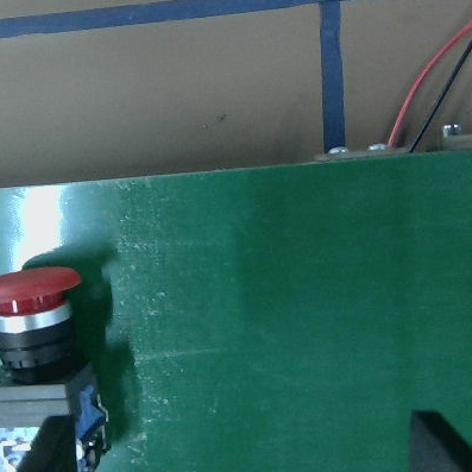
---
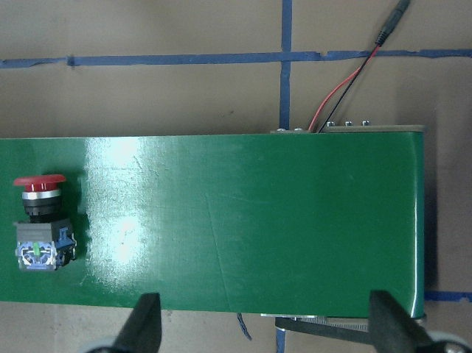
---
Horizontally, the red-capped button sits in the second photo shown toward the left.
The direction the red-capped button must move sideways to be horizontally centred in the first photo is right.
